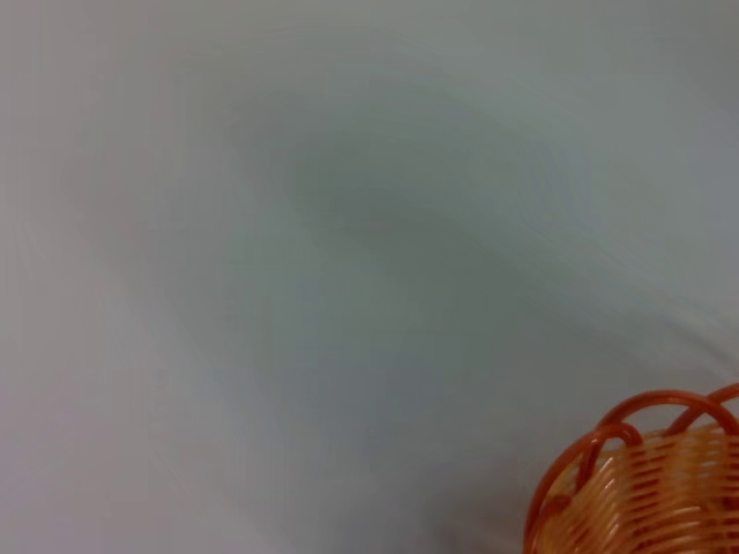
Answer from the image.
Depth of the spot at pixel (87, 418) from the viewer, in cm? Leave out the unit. 25.3
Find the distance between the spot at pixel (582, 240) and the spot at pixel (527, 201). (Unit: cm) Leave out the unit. 2.7
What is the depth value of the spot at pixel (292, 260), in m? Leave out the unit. 0.278
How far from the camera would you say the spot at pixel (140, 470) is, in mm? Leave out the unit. 247
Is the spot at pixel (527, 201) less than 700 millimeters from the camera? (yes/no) yes
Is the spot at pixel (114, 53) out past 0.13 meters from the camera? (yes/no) yes
